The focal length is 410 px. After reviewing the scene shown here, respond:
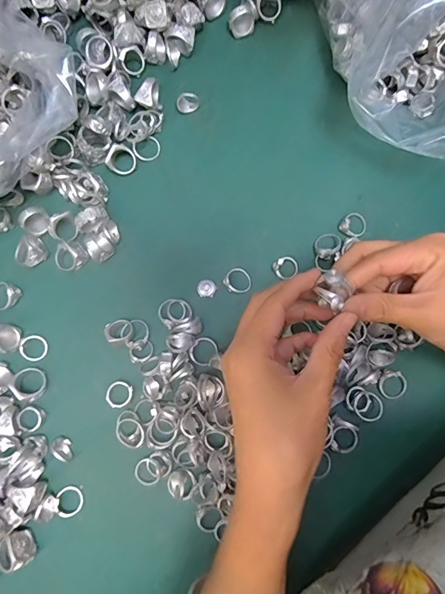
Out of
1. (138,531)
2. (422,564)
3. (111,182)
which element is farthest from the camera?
(111,182)

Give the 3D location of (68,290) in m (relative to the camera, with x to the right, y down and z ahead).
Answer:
(-0.136, -0.006, 0.360)

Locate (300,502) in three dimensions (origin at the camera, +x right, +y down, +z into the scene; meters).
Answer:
(0.041, 0.107, 0.212)

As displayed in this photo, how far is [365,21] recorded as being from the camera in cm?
35.6

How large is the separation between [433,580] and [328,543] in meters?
0.143

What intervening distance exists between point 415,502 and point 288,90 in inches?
14.62

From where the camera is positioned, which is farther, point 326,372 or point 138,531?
point 138,531

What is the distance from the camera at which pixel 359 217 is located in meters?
0.364

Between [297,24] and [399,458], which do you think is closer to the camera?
[399,458]

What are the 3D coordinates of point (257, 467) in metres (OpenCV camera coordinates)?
(0.019, 0.091, 0.216)

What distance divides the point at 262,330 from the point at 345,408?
0.516 feet

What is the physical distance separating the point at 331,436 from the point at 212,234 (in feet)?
0.652

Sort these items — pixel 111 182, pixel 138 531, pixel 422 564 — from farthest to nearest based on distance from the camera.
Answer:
1. pixel 111 182
2. pixel 138 531
3. pixel 422 564

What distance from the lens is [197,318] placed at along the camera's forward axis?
0.344m

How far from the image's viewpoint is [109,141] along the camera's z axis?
36.7cm

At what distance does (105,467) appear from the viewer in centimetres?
33.5

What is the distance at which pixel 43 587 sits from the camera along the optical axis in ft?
1.064

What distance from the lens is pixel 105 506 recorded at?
0.332 metres

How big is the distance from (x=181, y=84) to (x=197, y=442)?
1.080 feet

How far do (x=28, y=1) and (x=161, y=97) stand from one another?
0.156 m

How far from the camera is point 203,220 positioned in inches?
14.63

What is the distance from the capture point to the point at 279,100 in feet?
1.279

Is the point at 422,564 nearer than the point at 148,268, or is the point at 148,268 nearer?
the point at 422,564
